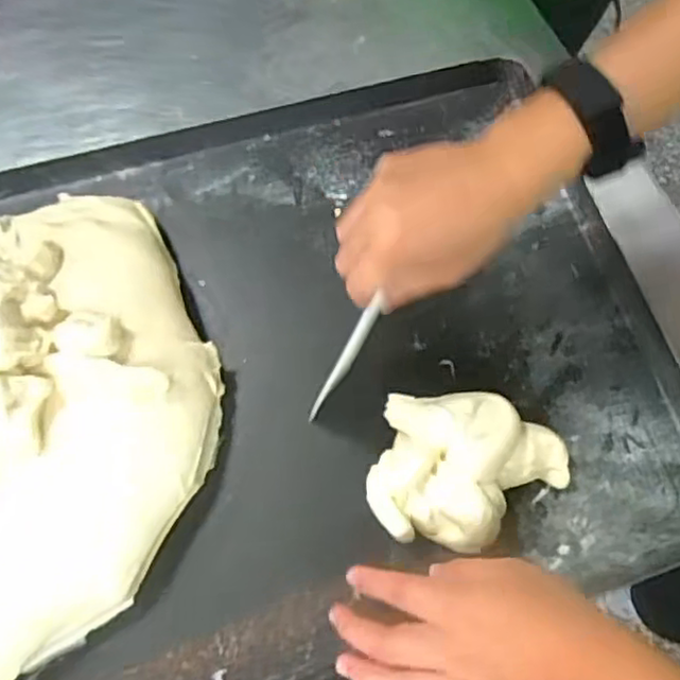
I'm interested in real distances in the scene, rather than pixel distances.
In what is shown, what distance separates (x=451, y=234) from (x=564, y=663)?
0.209 m

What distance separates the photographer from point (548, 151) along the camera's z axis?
33.0cm

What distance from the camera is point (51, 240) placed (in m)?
0.476

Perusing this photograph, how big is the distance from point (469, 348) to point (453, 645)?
0.190 m

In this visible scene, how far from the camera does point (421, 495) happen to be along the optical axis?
39.9cm

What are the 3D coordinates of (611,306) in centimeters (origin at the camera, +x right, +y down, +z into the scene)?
(19.1, -2.4, 46.0)

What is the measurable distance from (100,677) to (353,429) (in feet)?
0.625

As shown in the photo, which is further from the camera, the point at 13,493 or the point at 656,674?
the point at 13,493

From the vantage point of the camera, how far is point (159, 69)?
58.6 centimetres

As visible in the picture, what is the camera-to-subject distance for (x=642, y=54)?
1.012 ft

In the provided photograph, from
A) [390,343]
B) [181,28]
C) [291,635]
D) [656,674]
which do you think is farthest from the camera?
[181,28]

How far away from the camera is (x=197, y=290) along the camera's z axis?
1.660 ft

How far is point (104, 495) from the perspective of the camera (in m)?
0.416

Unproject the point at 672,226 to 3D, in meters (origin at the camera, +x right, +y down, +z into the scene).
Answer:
(0.341, -0.116, 0.660)

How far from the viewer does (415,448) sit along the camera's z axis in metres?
0.411

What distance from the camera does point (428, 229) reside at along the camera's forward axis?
1.108 feet

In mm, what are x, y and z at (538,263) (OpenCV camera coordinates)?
(143, -55, 476)

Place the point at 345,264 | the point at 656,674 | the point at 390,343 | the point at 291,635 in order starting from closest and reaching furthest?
the point at 656,674, the point at 345,264, the point at 291,635, the point at 390,343

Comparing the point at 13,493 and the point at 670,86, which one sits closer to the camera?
the point at 670,86

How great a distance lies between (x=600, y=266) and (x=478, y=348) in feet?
0.358

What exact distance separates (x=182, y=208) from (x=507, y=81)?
27.1 centimetres

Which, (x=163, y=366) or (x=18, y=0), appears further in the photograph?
(x=18, y=0)

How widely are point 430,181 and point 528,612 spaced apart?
21.9 cm
